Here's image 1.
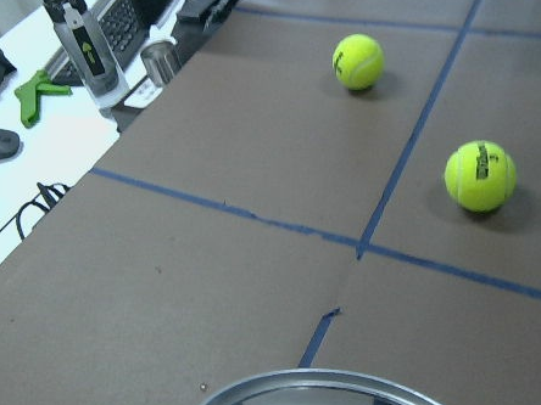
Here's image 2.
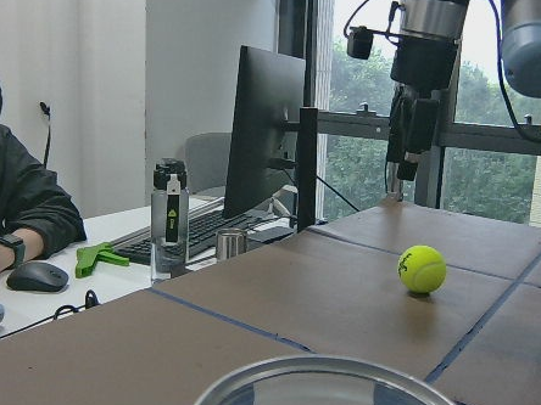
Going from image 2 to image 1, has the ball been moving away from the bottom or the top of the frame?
The bottom

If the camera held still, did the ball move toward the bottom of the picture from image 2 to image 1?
No

